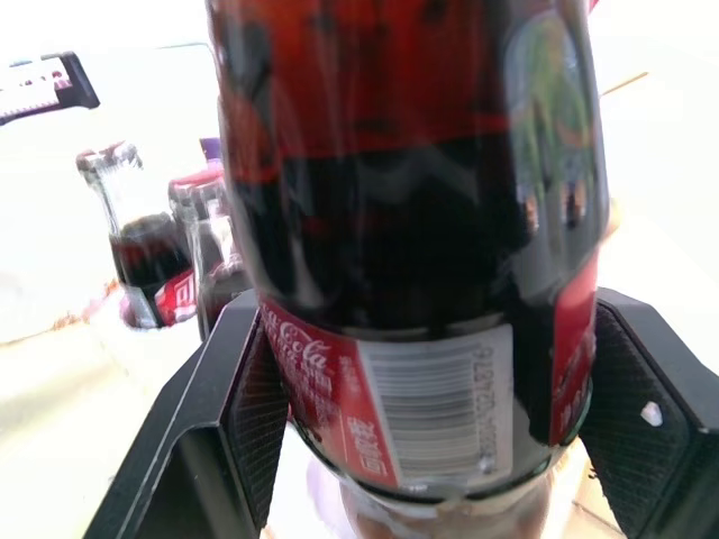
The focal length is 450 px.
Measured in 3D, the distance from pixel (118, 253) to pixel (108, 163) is 5cm.
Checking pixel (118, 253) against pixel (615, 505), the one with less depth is pixel (615, 505).
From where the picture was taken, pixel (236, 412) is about 6cm away.
